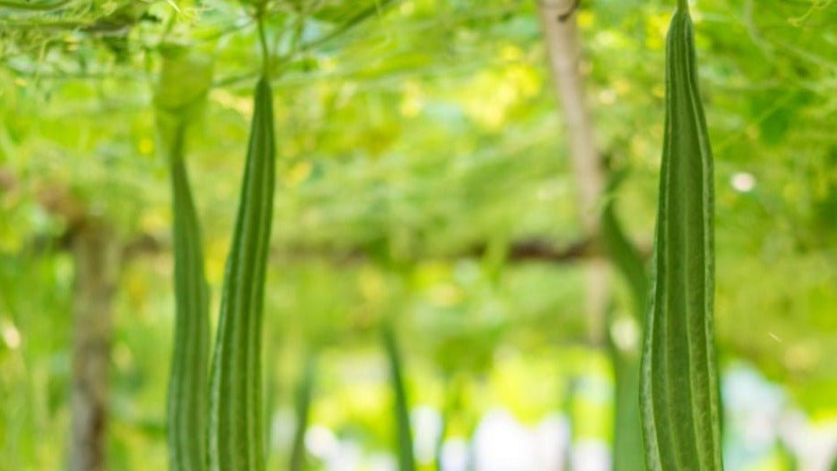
Q: Depth to the green stem at (263, 46), please.
A: I'd estimate 4.1 ft.
Q: What's the camera depth reading for the surface at (451, 56)?
A: Roughly 5.5 ft from the viewpoint.
Q: closest to cam between the surface at (685, 321) and the surface at (424, 49)?
A: The nearer one is the surface at (685, 321).
Q: In the actual world, the green stem at (263, 46) is how far from the surface at (451, 56)?
A: Estimated: 1.5 ft.
Q: Depth to the surface at (261, 177), please.
A: 4.1 ft or so.
Q: I need the actual distance from the surface at (685, 321) to the surface at (424, 49), not the on-screen one.
A: It comes to 1.9 ft.
